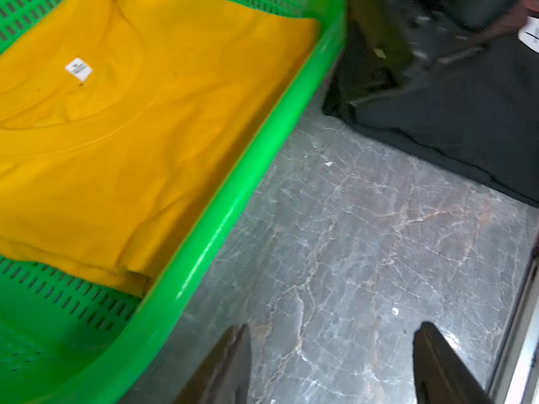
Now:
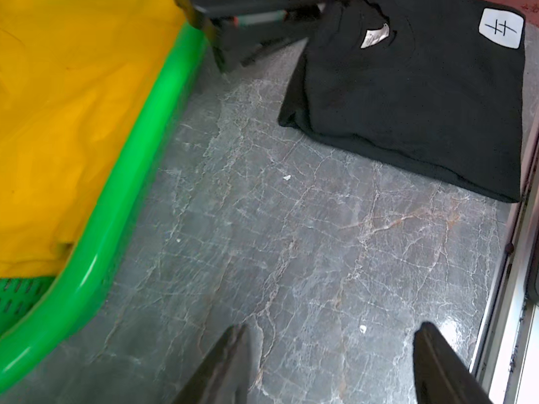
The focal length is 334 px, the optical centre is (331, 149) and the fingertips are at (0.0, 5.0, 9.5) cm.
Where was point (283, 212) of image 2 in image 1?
[324, 195]
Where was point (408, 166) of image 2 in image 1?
[444, 164]
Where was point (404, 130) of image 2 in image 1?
[443, 129]
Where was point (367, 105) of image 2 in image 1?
[410, 102]
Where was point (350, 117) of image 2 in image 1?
[394, 112]
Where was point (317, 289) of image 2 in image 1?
[354, 270]
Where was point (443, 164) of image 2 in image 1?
[478, 164]
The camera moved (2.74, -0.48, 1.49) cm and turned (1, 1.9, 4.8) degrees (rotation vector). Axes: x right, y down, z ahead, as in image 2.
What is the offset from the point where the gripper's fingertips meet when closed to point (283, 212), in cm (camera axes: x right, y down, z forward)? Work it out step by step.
In image 1: (324, 195)
Lens distortion: small
Without the rotation = (324, 195) rotated by (-1, -1.9, -4.8) degrees = (317, 202)
Disparity in x = 317 − 283 = 34 px
Pixels from centre = 317 − 331 = -14 px
Depth = (focal length × move right − pixels from centre × move ahead) ÷ disparity = (334 × 2.74 − (-14) × 1.49) ÷ 34 = (915.16 − (-20.86)) ÷ 34 = 936.02 ÷ 34 = 27.5 cm
Right of the camera ≈ -4.0 cm
Down from the camera ≈ 4.8 cm
Offset = (right, down, depth) − fingertips = (-4.0, 4.8, 27.5) − (0.0, 5.0, 9.5) = (-4.0, -0.2, 18.0) cm
Between the fingers? no
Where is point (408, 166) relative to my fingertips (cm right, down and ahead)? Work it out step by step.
In image 1: (444, 164)
Lens distortion: small
Without the rotation = (444, 164) rotated by (-1, -1.9, -4.8) degrees = (433, 161)
Disparity in x = 433 − 408 = 25 px
Pixels from centre = 433 − 331 = 102 px
Depth = (focal length × move right − pixels from centre × move ahead) ÷ disparity = (334 × 2.74 − 102 × 1.49) ÷ 25 = (915.16 − 151.98) ÷ 25 = 763.18 ÷ 25 = 30.5 cm
Right of the camera = (x − centre x) × depth ÷ focal length = (408 − 331) × 30.5 ÷ 334 = 7.0 cm
Down from the camera = (y − centre y) × depth ÷ focal length = (166 − 149) × 30.5 ÷ 334 = 1.6 cm
Offset = (right, down, depth) − fingertips = (7.0, 1.6, 30.5) − (0.0, 5.0, 9.5) = (7.0, -3.4, 21.0) cm
Between the fingers? no
